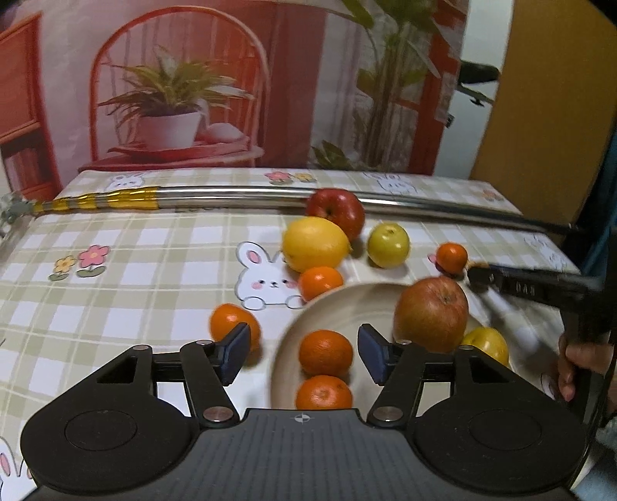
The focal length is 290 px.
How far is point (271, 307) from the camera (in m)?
0.24
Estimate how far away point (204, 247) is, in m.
0.29
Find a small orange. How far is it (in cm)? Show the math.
Location: (318, 280)
Opposite edges: (298, 289), (338, 271)
Size in the image = sqrt((338 - 298)**2 + (289 - 271)**2) = 44 px
Real size ~ 3.6 cm
Depth = focal length * real size / size in the image = 290 * 3.6 / 44 = 23.7 cm
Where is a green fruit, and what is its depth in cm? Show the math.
Location: (388, 246)
Opposite edges: (388, 222), (388, 268)
Size in the image = 268 - 222 = 46 px
Real size ~ 4.8 cm
Depth = focal length * real size / size in the image = 290 * 4.8 / 46 = 30.3 cm
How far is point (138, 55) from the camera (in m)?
0.41
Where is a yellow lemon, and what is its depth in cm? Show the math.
Location: (313, 242)
Opposite edges: (281, 247), (347, 239)
Size in the image = sqrt((347 - 281)**2 + (247 - 239)**2) = 66 px
Real size ~ 6.1 cm
Depth = focal length * real size / size in the image = 290 * 6.1 / 66 = 26.8 cm
